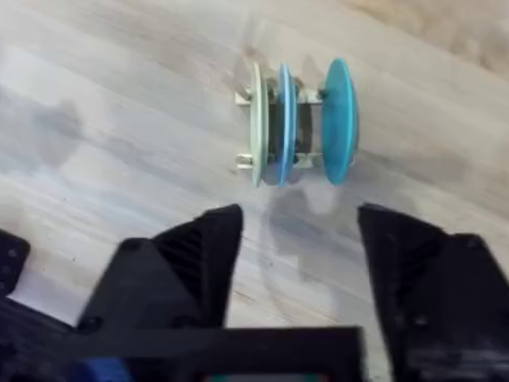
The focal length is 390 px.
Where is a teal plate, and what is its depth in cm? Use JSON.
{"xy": [339, 120], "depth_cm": 33.5}
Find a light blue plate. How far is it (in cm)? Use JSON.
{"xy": [288, 123], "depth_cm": 29.9}
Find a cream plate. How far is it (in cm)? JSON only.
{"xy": [258, 123], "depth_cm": 31.9}
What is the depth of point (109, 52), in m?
0.424
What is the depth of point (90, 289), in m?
0.445
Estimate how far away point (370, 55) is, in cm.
41.8
